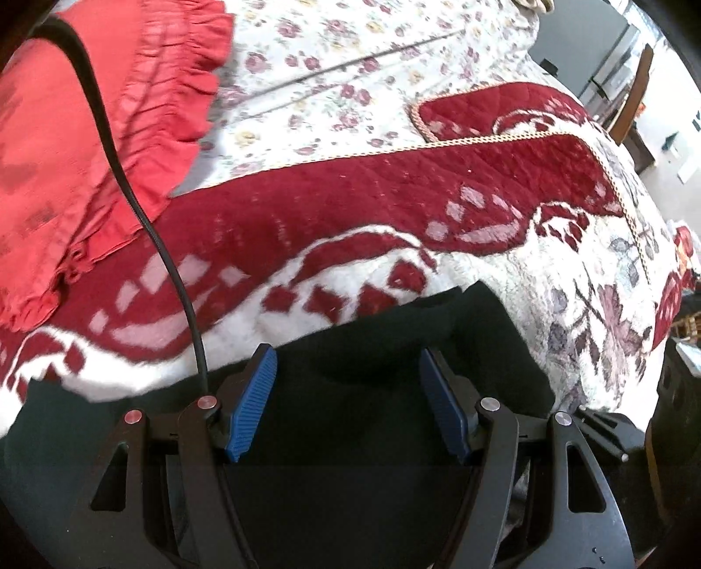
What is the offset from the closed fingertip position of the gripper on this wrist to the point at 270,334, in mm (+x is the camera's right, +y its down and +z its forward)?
(-42, -9, 12)

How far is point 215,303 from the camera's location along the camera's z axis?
14.2 centimetres

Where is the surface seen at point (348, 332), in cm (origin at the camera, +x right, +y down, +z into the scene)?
(0.1, 2.1, 12.6)

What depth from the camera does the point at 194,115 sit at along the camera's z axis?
16.9 cm

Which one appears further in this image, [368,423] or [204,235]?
[204,235]

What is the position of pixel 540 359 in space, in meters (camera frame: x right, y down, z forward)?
(0.148, 0.055, 0.163)

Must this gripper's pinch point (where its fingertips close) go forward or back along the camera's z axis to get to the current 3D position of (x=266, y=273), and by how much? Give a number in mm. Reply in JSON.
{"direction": "forward", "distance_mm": 30}

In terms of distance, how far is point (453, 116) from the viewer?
0.313m

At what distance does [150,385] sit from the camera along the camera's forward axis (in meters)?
0.119

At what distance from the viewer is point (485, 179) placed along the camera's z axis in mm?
239

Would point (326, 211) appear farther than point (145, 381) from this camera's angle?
Yes

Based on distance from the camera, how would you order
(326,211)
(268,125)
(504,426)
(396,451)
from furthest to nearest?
1. (268,125)
2. (326,211)
3. (396,451)
4. (504,426)

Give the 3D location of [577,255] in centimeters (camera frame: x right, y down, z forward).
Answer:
(26.0, -3.5, 22.2)

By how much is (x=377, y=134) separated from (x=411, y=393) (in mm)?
315

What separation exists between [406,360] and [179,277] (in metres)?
0.139

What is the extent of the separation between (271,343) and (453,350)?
0.094 m

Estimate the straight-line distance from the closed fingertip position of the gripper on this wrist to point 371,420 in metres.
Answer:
0.034

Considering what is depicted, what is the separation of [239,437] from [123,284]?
15.2cm

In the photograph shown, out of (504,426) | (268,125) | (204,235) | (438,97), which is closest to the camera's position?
(504,426)

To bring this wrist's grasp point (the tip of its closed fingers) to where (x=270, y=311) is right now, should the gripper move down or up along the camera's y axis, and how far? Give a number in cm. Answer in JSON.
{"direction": "up", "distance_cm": 2.1}

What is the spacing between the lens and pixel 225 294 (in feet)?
0.481

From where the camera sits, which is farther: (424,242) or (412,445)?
(424,242)

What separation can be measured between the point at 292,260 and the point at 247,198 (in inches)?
2.74

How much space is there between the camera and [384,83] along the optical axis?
0.296 metres

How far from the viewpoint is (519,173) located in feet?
0.834

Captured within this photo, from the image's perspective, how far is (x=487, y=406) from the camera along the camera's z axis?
0.234 feet

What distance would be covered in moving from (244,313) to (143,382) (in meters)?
0.079
